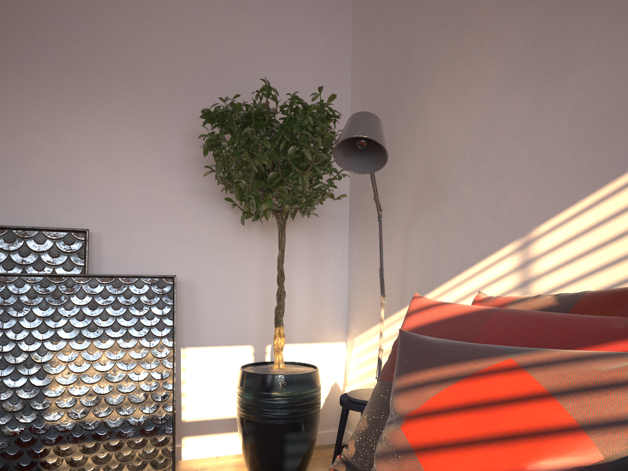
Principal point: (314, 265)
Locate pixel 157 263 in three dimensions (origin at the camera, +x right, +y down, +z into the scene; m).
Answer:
(-0.85, -0.01, 2.95)

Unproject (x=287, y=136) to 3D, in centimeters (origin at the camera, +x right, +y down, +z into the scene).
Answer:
(-13, -62, 260)

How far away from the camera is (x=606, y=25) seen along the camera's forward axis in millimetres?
1684

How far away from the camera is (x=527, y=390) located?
104 cm

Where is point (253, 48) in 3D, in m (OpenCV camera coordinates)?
(-0.35, -1.26, 3.17)

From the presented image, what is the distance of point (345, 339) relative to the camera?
11.0 ft

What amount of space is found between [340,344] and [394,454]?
2264mm

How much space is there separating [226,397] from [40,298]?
1.12 meters

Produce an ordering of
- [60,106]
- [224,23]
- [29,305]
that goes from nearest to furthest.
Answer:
[29,305] → [60,106] → [224,23]

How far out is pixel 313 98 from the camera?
2.66 meters

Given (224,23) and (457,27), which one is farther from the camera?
(224,23)

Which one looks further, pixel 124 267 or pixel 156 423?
pixel 124 267

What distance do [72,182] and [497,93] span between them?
2.09 meters

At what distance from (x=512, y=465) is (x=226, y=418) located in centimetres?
237

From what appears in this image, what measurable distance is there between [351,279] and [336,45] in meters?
1.46

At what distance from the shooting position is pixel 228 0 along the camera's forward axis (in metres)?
3.12

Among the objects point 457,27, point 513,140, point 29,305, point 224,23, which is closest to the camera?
point 513,140

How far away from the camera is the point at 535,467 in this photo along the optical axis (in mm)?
922

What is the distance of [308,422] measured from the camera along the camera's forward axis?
2.68 metres

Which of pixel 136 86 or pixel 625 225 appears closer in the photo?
pixel 625 225

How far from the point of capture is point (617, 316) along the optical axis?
53.0 inches

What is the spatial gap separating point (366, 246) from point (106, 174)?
1.48 meters

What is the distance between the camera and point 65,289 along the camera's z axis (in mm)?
2630
